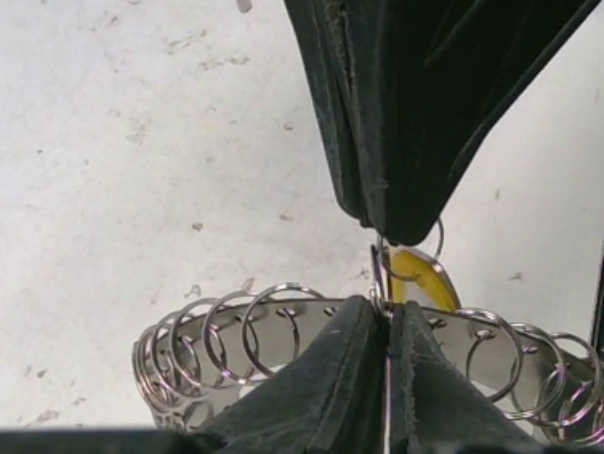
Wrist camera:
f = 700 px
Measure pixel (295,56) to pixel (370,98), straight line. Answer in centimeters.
About 32 centimeters
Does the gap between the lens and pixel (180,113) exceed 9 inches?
Yes
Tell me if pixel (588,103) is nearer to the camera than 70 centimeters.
Yes
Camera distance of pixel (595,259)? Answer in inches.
About 12 inches
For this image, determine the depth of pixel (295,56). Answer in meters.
About 0.42 meters
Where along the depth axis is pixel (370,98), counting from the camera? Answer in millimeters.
About 117 millimeters
